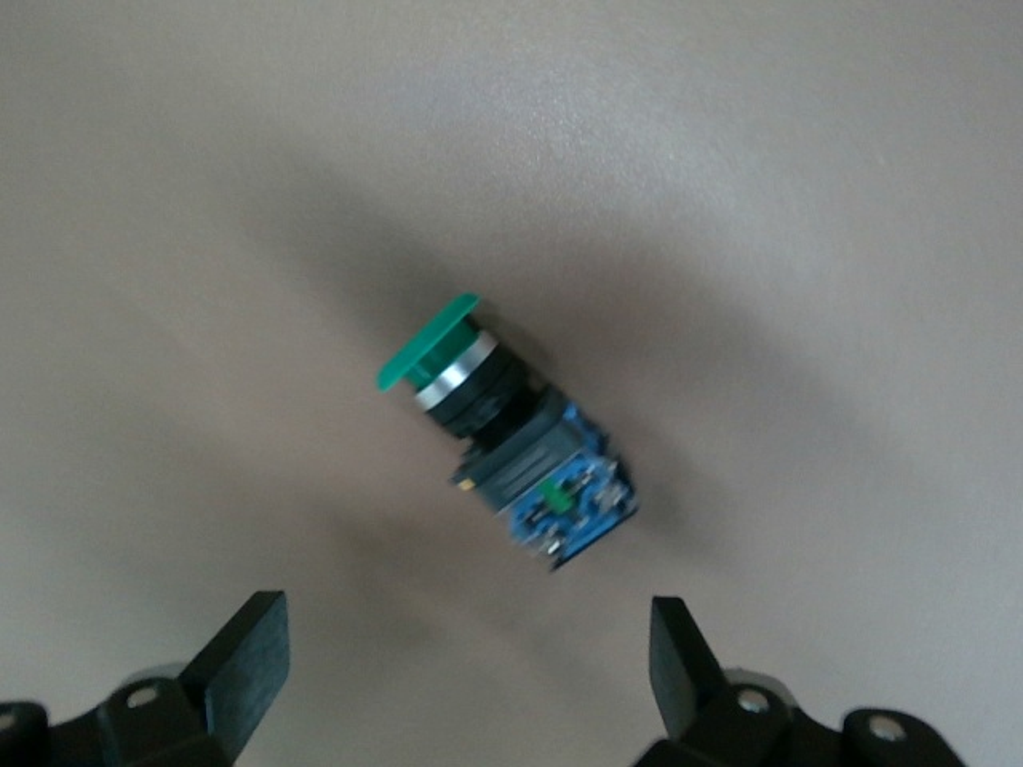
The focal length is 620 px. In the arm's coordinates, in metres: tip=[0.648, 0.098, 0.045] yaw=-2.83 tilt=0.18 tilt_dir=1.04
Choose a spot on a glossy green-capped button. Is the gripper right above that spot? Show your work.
Glossy green-capped button: at (449, 334)
Going straight down, the gripper lands at: (499, 531)
Gap right in the image ≈ -0.009 m
Gap up in the image ≈ 0.070 m
Image right, in the arm's axes = (cos(yaw), sin(yaw)) = (cos(-2.83), sin(-2.83)) = (-0.952, -0.307)
Image up, in the arm's axes = (-sin(yaw), cos(yaw)) = (0.307, -0.952)
Move = gap right × image right + gap up × image up = -0.009 × (-0.952, -0.307) + 0.070 × (0.307, -0.952) = (0.030, -0.064) m
New position = tip + move = (0.648, 0.098) + (0.030, -0.064) = (0.678, 0.034) m
Distance to move = √(0.030² + (-0.064)²) = 0.071 m
Lined up (within 0.02 m)? 0.071 ≥ 0.02, so no
